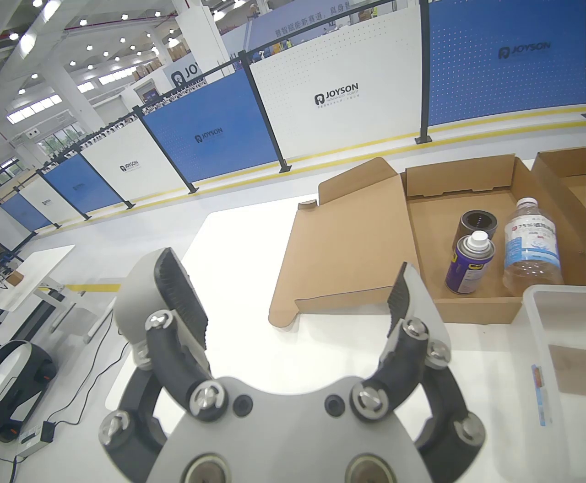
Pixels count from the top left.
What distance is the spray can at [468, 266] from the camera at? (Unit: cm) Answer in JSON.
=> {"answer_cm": 28.6}
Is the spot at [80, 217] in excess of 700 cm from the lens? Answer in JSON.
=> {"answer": false}
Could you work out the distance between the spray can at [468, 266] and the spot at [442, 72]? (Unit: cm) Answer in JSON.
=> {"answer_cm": 235.0}
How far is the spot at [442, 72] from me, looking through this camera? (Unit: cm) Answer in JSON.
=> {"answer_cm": 172.2}
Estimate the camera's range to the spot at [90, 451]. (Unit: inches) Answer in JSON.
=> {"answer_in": 43.4}
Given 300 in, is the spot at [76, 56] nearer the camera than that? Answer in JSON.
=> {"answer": true}
